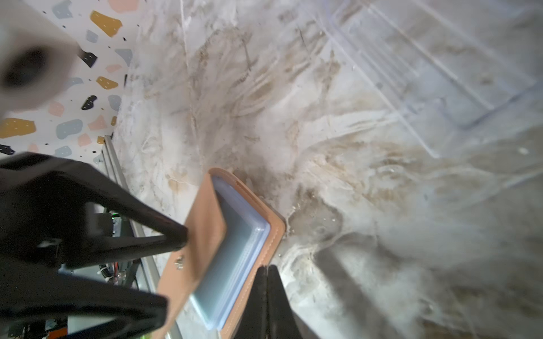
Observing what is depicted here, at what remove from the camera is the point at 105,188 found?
116 mm

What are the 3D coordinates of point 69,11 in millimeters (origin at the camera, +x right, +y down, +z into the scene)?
(-413, -305, 394)

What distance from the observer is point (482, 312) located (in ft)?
0.23

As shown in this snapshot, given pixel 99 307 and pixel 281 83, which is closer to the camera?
pixel 99 307

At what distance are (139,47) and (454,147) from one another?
1.722 ft

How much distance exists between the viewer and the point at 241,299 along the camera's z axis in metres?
0.14

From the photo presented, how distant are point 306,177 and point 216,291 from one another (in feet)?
0.36

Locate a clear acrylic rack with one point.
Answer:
(426, 73)

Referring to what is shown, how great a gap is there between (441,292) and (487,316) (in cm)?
1.3

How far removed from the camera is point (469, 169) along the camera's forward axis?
7.6 cm

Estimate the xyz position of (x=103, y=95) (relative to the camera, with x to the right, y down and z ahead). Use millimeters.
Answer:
(-419, -173, 482)

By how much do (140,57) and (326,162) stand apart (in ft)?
1.49

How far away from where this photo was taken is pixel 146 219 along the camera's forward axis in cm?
11.9

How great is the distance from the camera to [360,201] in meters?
0.10

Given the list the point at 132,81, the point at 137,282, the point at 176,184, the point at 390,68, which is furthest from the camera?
the point at 132,81

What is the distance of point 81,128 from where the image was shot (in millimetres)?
487

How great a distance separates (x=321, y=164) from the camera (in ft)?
0.38

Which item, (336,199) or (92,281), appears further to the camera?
(336,199)
